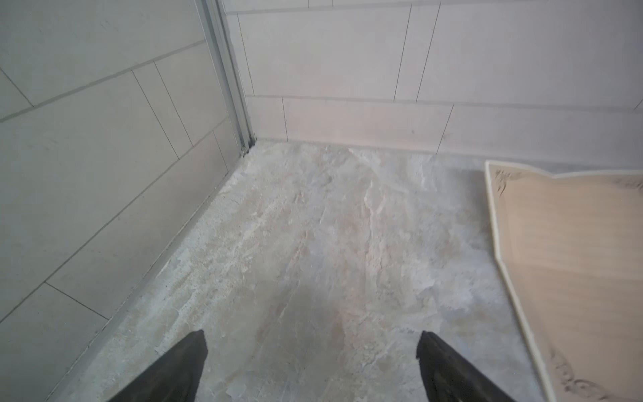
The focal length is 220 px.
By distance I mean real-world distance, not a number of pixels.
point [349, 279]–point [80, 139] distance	0.329 meters
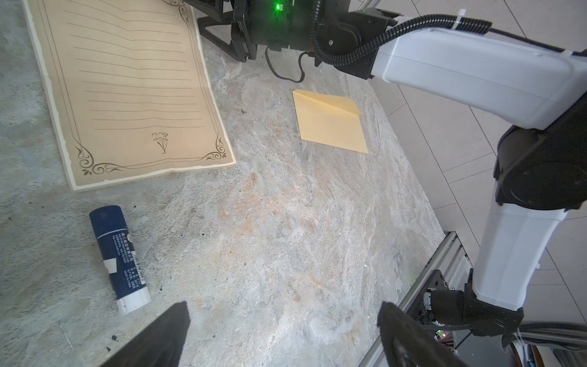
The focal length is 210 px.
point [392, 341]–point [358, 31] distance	0.289 meters
